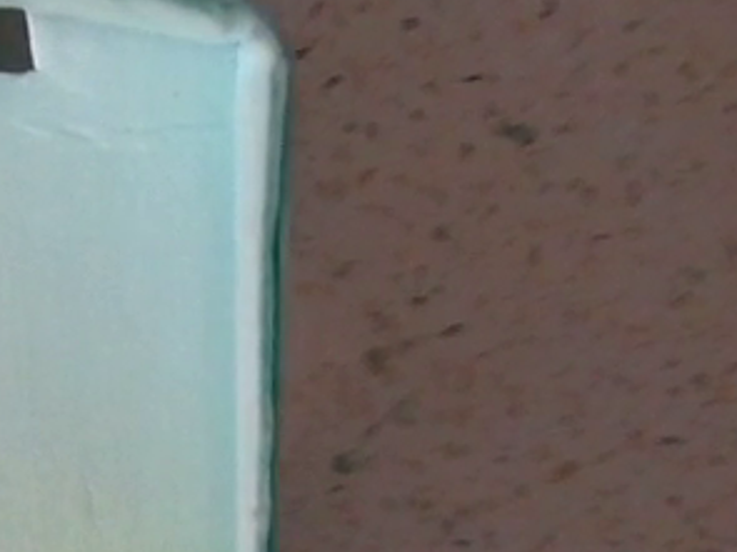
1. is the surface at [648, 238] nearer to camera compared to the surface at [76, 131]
no
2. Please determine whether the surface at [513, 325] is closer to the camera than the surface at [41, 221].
no
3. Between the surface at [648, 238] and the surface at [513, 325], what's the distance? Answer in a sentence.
The distance is about 1.2 inches.
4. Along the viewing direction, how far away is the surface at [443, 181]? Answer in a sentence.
It's about 6.4 inches away.
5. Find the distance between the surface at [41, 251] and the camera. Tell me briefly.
4.5 inches, roughly.
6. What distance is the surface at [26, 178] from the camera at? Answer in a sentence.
It's 4.4 inches away.
